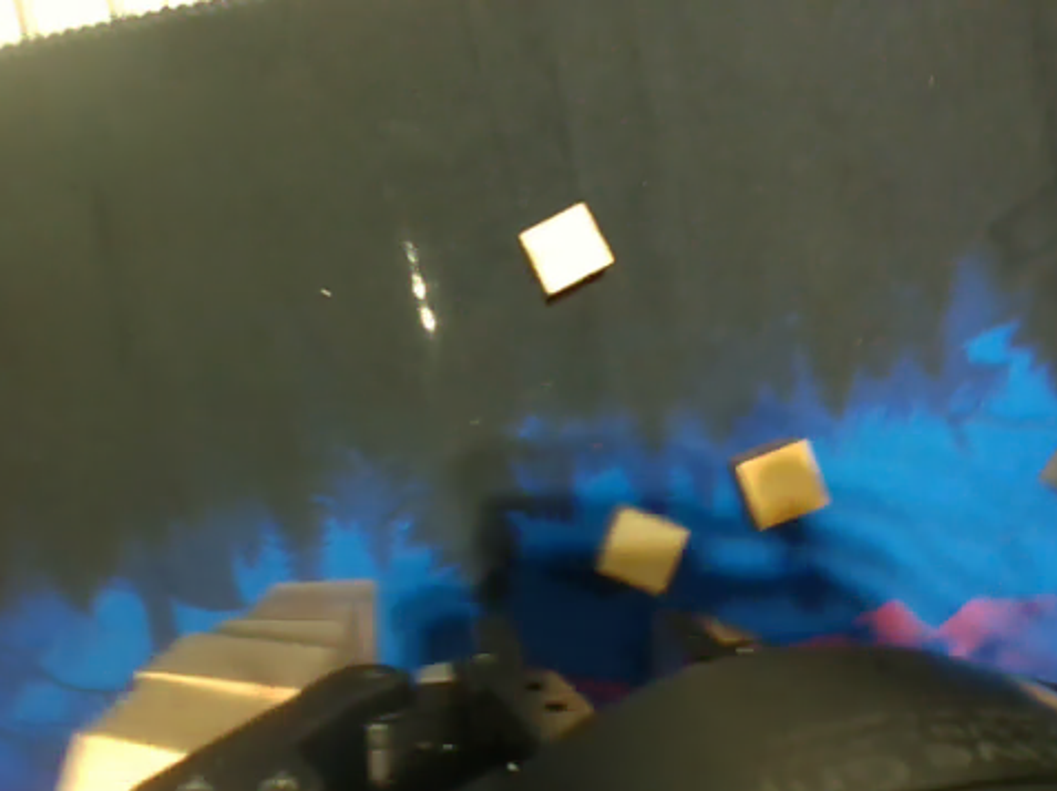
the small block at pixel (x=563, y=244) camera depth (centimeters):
44.1
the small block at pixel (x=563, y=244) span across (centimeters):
3.3
